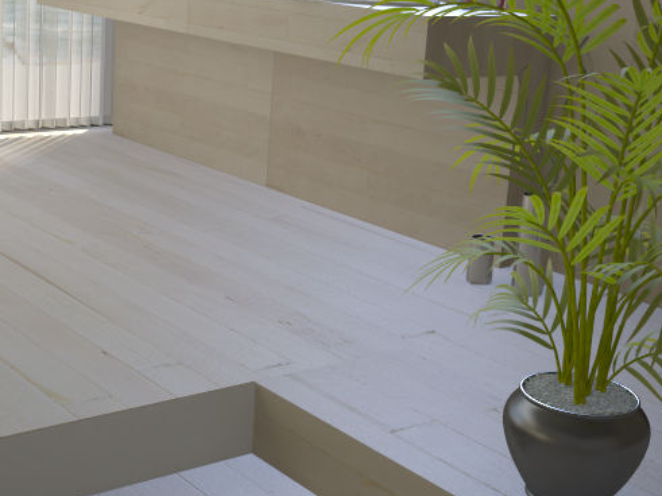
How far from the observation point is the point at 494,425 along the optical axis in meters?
2.55

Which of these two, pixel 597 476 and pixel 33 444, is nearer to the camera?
pixel 597 476

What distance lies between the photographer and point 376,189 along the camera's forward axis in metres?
4.12

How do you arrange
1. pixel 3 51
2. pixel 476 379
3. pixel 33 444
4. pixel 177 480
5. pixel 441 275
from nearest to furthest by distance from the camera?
pixel 33 444 → pixel 177 480 → pixel 476 379 → pixel 441 275 → pixel 3 51

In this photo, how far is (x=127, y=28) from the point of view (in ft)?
17.3

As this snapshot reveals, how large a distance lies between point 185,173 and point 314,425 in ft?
7.88

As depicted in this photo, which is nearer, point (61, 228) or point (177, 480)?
point (177, 480)

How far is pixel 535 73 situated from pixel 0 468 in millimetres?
2055

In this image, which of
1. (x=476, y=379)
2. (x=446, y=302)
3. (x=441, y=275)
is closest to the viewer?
(x=476, y=379)

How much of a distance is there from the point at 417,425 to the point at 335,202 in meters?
1.87

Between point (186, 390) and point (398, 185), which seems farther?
point (398, 185)

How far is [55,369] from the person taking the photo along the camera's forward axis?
8.69 ft

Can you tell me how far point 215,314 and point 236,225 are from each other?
0.94 meters

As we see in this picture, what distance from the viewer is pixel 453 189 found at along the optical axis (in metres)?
3.84

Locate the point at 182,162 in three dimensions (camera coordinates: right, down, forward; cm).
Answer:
(-62, -36, 497)

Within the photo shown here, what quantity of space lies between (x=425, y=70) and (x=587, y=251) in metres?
1.41

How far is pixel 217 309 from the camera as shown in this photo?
314 cm

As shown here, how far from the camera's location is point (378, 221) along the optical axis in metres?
4.14

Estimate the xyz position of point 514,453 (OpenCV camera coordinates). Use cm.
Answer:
(33, 37, 218)

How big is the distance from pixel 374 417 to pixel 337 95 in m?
1.91

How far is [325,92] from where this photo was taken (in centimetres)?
427

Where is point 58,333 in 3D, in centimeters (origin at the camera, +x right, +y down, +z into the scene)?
(-66, 21, 287)

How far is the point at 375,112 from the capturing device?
4080 mm
